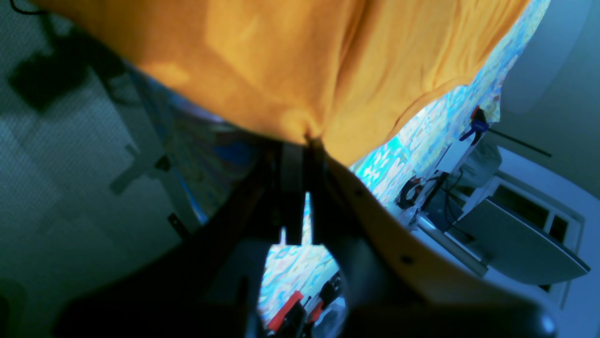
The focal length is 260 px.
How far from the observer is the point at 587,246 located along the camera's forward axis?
2.242m

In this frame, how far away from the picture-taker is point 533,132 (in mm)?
648

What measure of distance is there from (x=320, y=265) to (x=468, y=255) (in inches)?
46.24

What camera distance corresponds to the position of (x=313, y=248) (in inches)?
10.68

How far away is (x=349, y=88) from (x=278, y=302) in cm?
25.3

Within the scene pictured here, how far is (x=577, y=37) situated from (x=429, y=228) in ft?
3.180

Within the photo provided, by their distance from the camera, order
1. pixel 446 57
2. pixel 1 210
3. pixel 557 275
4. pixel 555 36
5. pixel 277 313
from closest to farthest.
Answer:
pixel 446 57 → pixel 277 313 → pixel 555 36 → pixel 1 210 → pixel 557 275

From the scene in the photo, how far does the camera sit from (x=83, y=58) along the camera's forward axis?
0.651 m

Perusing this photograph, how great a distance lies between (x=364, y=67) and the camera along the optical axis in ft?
0.477

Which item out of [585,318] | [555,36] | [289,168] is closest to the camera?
[289,168]

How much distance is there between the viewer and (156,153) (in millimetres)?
942

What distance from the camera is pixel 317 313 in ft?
1.884

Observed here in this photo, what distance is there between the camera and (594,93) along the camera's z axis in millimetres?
559

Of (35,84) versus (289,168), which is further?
(35,84)

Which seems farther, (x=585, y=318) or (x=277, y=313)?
(x=585, y=318)

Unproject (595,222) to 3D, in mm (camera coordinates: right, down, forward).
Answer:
(2770, 490, 2351)

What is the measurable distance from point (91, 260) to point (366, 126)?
1232 mm

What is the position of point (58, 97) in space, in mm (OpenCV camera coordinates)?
(-625, -186, 657)

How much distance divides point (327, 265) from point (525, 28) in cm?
57.5

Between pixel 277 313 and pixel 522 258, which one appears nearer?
pixel 277 313

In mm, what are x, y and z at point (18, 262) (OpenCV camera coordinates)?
(-897, 294, 802)

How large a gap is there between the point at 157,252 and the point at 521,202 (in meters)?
3.247

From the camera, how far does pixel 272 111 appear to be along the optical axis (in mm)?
97
